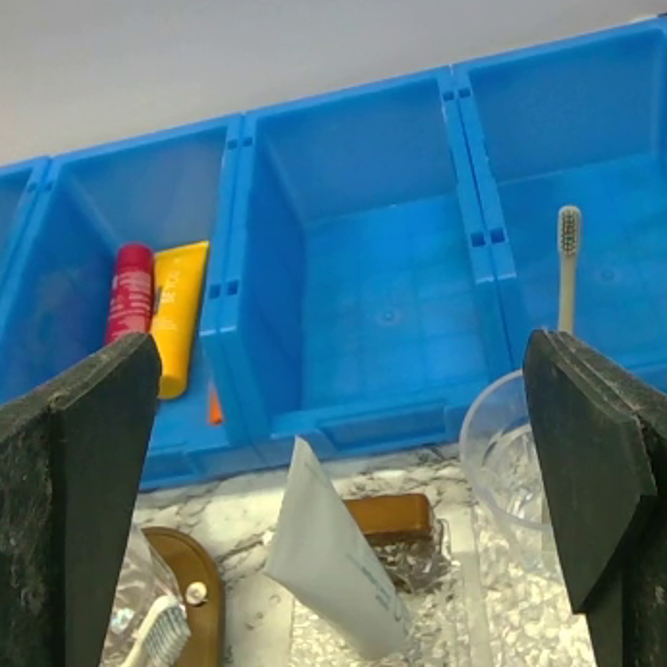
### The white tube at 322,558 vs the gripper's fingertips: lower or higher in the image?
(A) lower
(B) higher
A

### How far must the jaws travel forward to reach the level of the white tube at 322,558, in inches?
0.4 inches.

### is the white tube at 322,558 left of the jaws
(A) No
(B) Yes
B

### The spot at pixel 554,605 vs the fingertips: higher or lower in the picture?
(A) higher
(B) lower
B

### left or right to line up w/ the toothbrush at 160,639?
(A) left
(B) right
A

